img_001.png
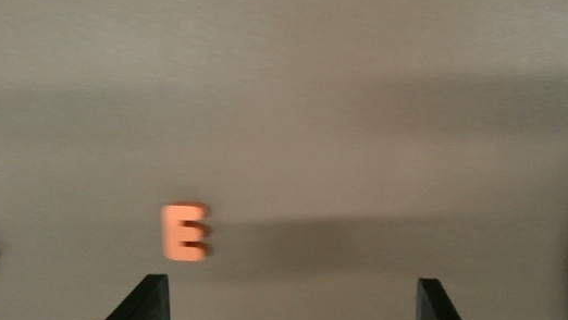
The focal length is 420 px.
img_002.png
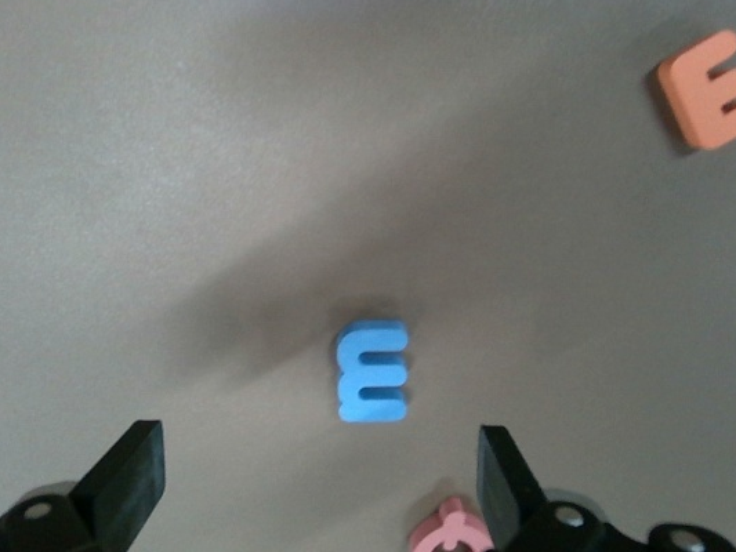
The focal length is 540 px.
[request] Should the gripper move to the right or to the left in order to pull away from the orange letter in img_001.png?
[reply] right
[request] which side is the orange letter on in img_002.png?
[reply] right
